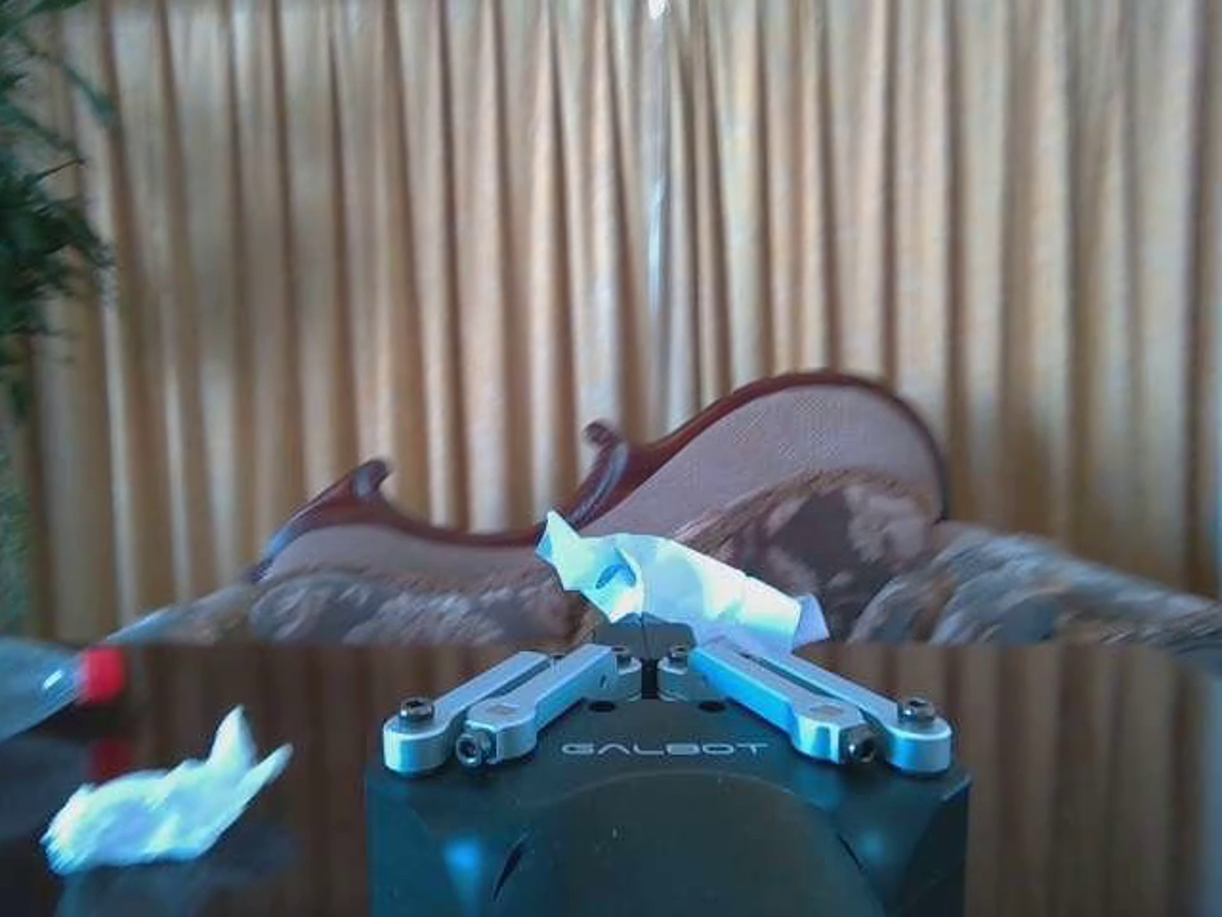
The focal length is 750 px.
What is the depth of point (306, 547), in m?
1.781
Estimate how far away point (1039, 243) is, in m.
2.206
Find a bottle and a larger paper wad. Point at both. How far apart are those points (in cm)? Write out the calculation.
Bottle: pixel (44, 677), depth ≈ 45.6 cm
Larger paper wad: pixel (142, 816), depth ≈ 31.7 cm
Difference in the image plane ≈ 14.8 cm
Depth difference = 45.6 − 31.7 = 13.9 cm
Distance = √(difference in the image plane² + depth difference²) = √(14.8² + 13.9²) = 20.3 cm
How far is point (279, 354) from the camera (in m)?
2.367
